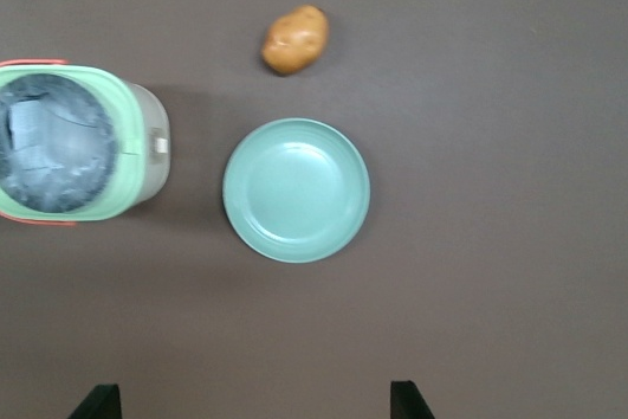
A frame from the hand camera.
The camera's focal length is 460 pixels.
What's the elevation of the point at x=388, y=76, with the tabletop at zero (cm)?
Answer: 0.0
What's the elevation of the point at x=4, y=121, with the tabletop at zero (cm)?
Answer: 18.8
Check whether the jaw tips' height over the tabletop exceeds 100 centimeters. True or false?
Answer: false
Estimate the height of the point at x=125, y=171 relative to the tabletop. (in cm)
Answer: 17.8
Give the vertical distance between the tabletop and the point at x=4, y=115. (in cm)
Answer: 18.8
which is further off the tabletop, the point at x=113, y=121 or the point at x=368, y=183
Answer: point at x=113, y=121
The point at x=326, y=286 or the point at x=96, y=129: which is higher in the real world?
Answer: point at x=96, y=129
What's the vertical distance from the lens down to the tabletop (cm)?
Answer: 64.5
